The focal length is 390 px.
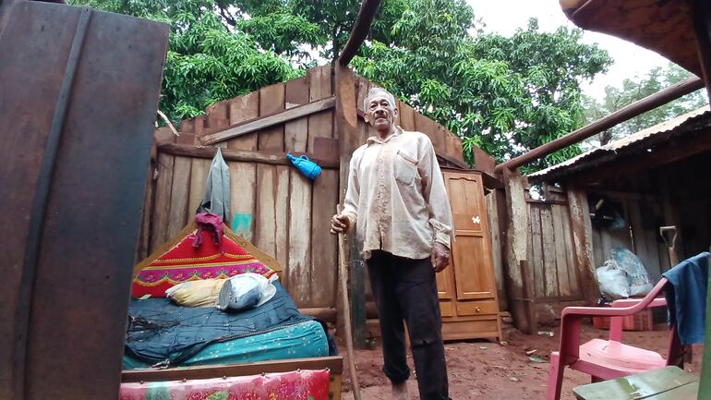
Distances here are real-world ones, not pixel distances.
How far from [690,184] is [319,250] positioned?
25.3ft

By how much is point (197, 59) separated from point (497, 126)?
5.75m

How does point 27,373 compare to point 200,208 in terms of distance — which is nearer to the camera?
point 27,373

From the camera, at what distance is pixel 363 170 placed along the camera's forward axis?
90.5 inches

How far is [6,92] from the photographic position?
117 cm

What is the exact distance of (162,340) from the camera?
1847mm

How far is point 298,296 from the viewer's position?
13.5ft

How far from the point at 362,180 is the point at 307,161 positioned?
6.83 feet

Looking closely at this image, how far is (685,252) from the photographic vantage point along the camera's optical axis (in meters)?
7.47

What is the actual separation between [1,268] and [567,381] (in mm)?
3736

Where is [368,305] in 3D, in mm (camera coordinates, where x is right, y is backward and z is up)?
(145, -4203, -1136)

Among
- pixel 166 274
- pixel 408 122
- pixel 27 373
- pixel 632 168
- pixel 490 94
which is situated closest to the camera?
pixel 27 373

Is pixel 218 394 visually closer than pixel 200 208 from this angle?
Yes

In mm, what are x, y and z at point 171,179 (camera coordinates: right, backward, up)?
(-1850, -3910, 204)

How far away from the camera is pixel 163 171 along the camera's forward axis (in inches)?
153

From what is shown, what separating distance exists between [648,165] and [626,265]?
1.72m

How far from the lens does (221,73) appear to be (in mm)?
7125

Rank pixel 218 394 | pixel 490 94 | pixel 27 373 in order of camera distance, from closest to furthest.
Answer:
1. pixel 27 373
2. pixel 218 394
3. pixel 490 94

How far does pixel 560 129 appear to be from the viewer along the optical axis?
798 cm

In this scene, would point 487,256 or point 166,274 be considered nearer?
point 166,274

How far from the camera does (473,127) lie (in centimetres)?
790

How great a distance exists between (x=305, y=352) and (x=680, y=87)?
3.28 meters

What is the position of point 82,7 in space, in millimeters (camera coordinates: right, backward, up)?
(-918, -1310, 646)
